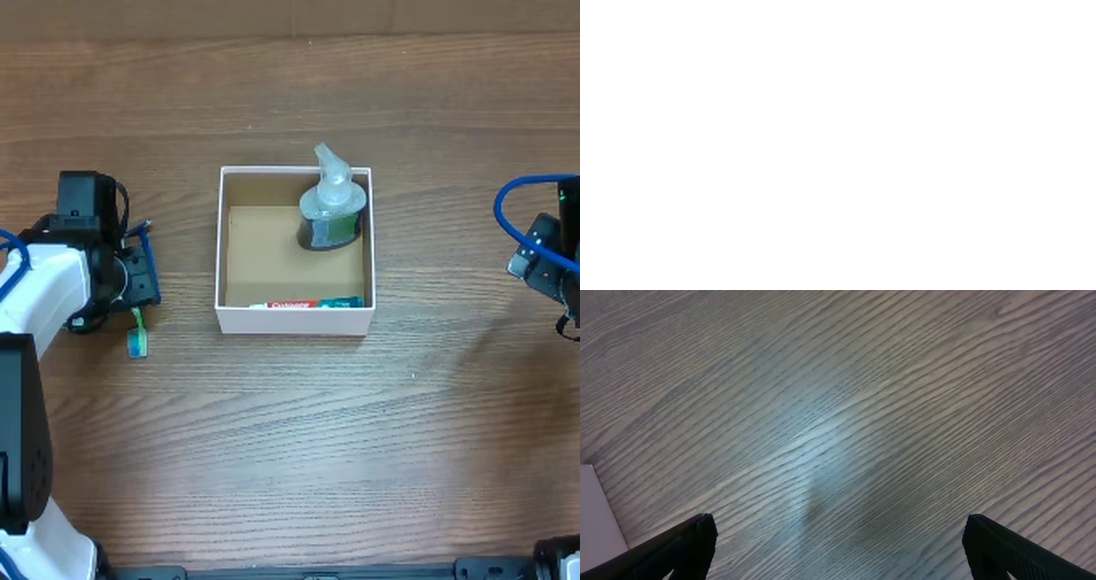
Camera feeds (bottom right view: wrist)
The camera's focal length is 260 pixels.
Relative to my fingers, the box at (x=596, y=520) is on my left.
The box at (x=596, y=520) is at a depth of 246 millimeters.
